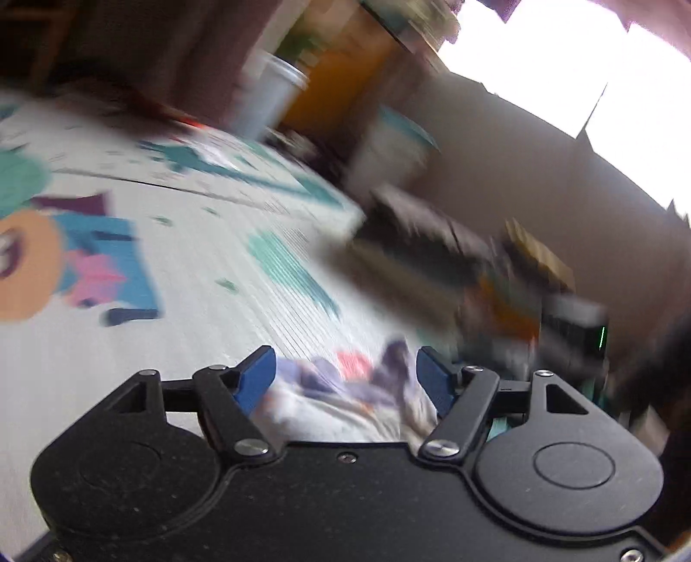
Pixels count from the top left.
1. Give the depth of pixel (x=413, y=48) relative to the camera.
The z-distance from the camera to pixel (x=413, y=48) is 1.65 meters.
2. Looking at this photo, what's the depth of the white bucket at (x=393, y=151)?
The white bucket at (x=393, y=151) has a depth from the camera of 1.44 meters.
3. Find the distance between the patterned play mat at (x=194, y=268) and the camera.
In this image, the depth of the patterned play mat at (x=194, y=268) is roughly 0.36 meters.
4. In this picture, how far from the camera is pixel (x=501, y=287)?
By my estimate, pixel (x=501, y=287) is 0.67 meters from the camera.
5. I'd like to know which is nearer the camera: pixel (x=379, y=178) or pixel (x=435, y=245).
Pixel (x=379, y=178) and pixel (x=435, y=245) differ in depth, and the closer of them is pixel (x=435, y=245).
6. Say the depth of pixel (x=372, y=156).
Pixel (x=372, y=156) lies at roughly 1.48 meters from the camera.
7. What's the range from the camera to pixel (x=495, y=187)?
In camera coordinates, pixel (x=495, y=187) has a depth of 1.47 meters.
